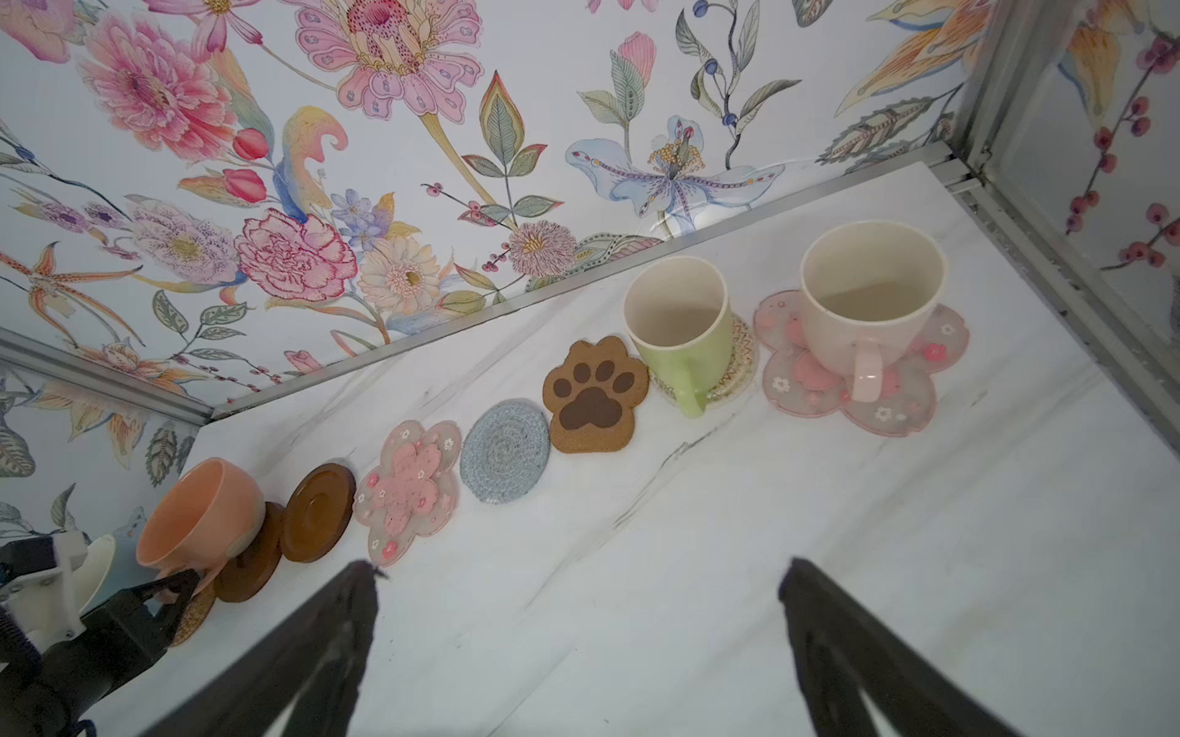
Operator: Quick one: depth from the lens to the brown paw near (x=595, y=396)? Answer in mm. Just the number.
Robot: 428
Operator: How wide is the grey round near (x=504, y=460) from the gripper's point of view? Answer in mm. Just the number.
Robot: 109
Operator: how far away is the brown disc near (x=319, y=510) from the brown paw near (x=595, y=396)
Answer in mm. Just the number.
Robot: 371
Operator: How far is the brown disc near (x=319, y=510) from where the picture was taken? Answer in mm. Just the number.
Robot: 506
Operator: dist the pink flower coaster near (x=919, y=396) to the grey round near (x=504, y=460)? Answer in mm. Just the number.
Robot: 367
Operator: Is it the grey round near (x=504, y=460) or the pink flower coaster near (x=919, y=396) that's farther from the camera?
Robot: grey round
